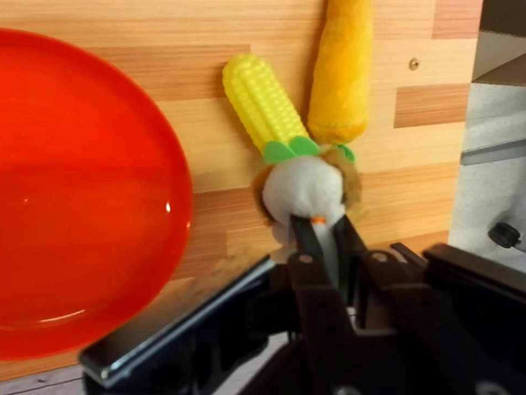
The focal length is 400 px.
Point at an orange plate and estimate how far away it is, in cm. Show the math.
Location: (38, 192)
Edge pixels: (49, 38), (49, 355)
Apparent size = 355 - 38 = 317 px
True size: about 18.2 cm
Distance = focal length * true size / apparent size = 400 * 18.2 / 317 = 23.0 cm
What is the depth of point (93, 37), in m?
0.220
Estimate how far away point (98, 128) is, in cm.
22.9
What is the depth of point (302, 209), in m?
0.166
